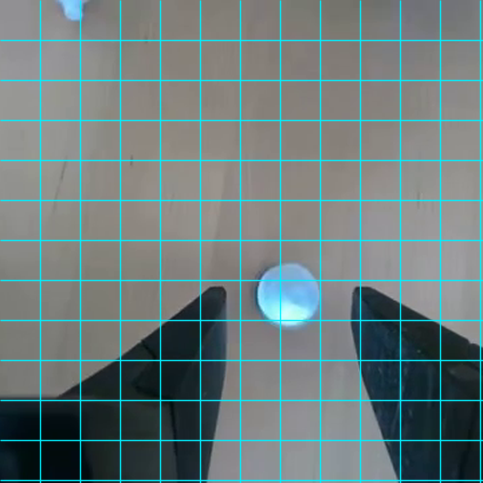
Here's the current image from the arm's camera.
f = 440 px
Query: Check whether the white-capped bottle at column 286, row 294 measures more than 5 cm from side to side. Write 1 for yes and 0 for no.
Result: 0
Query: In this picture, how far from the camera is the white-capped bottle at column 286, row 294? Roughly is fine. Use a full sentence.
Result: The estimated depth of the white-capped bottle at column 286, row 294 from the camera is 15 cm.
